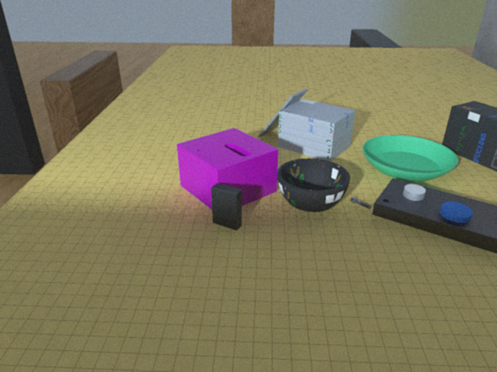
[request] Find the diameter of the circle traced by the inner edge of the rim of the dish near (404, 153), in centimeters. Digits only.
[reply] 13.6
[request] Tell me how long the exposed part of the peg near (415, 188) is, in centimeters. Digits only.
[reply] 1.0
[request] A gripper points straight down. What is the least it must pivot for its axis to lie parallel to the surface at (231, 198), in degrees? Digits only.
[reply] 0
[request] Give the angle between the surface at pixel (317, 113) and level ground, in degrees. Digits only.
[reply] 0
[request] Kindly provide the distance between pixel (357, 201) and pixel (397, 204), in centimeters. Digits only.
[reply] 5.2
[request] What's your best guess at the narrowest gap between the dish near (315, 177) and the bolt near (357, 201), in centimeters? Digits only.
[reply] 1.3
